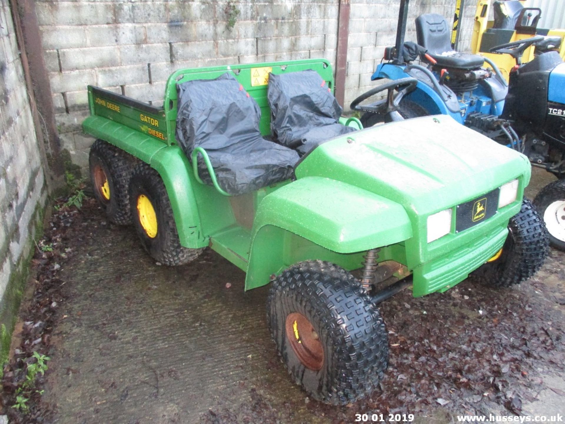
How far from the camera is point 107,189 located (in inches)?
157

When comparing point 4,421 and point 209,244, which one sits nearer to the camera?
point 4,421

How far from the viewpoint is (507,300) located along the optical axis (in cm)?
300

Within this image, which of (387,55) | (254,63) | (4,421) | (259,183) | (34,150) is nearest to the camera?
(4,421)

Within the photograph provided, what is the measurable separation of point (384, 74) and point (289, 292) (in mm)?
3408

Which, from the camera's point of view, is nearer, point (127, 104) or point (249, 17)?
point (127, 104)

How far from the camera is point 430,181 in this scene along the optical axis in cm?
206

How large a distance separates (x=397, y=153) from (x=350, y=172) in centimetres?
29

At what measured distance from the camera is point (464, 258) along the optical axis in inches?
86.4

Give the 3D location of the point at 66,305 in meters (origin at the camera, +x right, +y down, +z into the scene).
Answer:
(-1.34, 0.58, 2.94)

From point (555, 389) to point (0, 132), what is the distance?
3.44 meters

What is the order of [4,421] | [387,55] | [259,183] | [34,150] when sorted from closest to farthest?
[4,421], [259,183], [34,150], [387,55]

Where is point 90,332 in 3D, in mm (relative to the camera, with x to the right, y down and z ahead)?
(-1104, 692, 2721)

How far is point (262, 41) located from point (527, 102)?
2.94m

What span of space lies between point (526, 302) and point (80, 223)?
341cm

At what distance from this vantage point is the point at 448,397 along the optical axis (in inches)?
89.6

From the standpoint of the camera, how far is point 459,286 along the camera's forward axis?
3.15 m

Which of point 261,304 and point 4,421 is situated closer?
point 4,421

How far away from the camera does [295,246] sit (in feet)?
8.23

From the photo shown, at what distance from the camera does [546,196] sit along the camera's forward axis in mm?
3549

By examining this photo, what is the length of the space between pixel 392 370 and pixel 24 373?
73.8 inches

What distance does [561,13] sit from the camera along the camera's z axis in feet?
35.8

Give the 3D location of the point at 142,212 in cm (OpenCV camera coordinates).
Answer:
(-101, 0, 341)
